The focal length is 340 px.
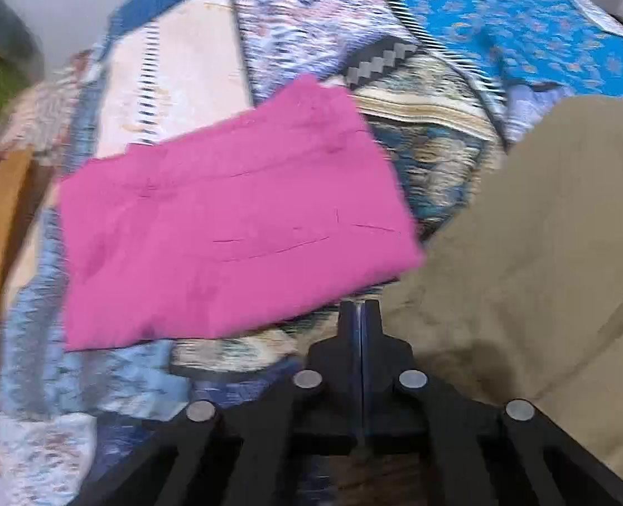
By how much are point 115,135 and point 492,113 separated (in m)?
0.317

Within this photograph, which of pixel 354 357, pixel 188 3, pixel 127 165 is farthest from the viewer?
pixel 188 3

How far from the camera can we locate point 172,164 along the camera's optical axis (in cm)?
25.6

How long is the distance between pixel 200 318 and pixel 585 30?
1.446 ft

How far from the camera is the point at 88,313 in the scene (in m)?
0.217

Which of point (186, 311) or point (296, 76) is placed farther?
point (296, 76)

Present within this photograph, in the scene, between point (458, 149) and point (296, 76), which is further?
point (296, 76)

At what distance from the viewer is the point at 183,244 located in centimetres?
22.2

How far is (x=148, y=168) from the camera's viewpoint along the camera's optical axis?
25.6 cm

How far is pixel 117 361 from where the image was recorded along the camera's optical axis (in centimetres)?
19.8

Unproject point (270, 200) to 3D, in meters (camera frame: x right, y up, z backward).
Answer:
(-0.027, 0.033, -0.218)

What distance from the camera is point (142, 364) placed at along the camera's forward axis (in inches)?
7.66

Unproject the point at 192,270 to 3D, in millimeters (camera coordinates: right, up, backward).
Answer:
(-77, -12, -213)

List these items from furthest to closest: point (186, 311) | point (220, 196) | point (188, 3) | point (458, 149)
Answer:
point (188, 3)
point (220, 196)
point (186, 311)
point (458, 149)

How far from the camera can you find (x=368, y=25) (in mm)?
263

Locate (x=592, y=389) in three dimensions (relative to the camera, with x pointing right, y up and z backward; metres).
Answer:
(0.093, -0.050, -0.081)

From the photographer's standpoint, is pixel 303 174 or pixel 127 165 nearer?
pixel 303 174

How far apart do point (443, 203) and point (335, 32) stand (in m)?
0.196

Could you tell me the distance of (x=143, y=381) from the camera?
7.37 inches

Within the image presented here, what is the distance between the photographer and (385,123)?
0.211 m

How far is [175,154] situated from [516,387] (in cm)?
27.8

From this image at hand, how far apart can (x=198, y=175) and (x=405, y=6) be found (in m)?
0.267

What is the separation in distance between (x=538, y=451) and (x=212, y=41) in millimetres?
377
